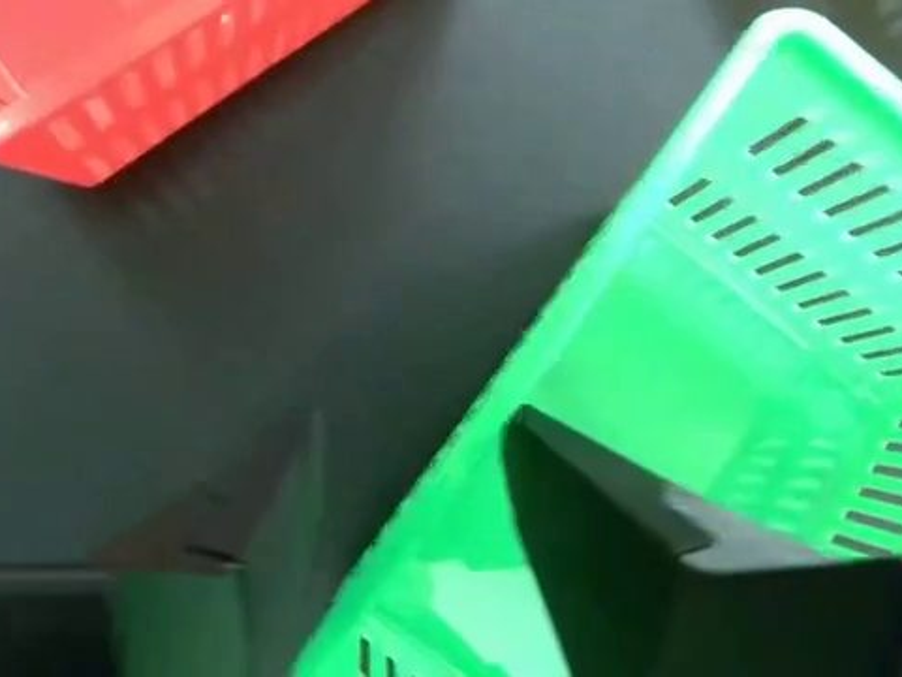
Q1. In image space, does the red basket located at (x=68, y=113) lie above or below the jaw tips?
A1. above

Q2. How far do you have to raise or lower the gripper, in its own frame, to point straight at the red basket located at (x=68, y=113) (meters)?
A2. up 0.055

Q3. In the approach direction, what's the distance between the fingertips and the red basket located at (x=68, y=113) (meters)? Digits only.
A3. 0.011

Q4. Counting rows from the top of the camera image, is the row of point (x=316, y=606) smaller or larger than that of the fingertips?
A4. larger

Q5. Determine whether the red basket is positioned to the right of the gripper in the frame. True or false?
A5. false

